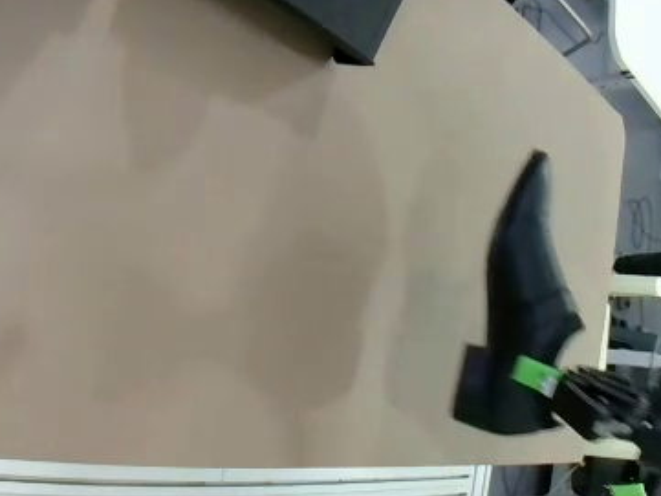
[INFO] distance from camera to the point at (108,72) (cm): 46.9
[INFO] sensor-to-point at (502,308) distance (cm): 57.7
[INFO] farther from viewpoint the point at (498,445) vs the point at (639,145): point at (639,145)
